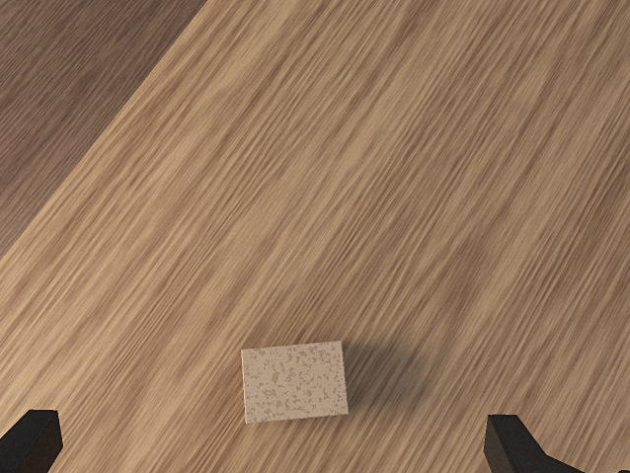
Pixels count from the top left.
### how far apart the box near (294,382) and point (292,289)
8.0 cm.

### Straight-line distance, point (345,197) to point (316,274)?
6.9 cm.

### Need depth of the box near (294,382) from the camera.
41.7 cm.

